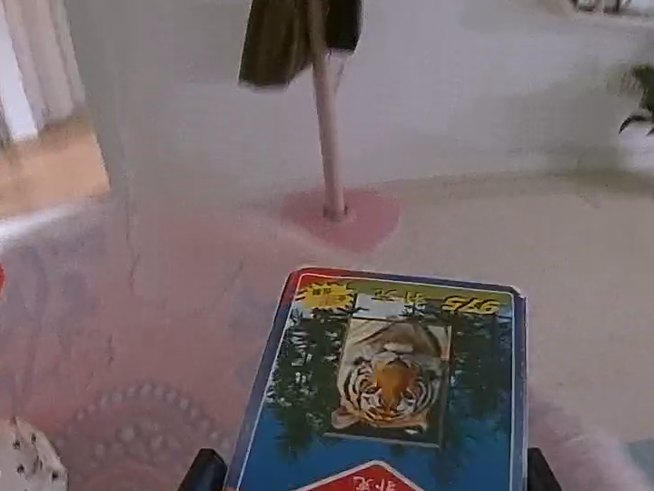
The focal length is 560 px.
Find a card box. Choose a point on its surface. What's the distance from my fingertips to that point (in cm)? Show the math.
Where the fingertips would meet: pixel (379, 479), depth ≈ 12.9 cm
Card box: pixel (376, 462), depth ≈ 10.4 cm
Ahead = object depth - fingertip depth = 10.4 - 12.9 = -2.5 cm
Right of the fingertips ≈ -0.1 cm
Down from the fingertips ≈ -1.0 cm
Distance = √(ahead² + right² + down²) = √((-2.5)² + (-0.1)² + (-1.0)²) = 2.7 cm
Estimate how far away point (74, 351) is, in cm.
24.5
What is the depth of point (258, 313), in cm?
25.3
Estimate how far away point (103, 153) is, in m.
1.551
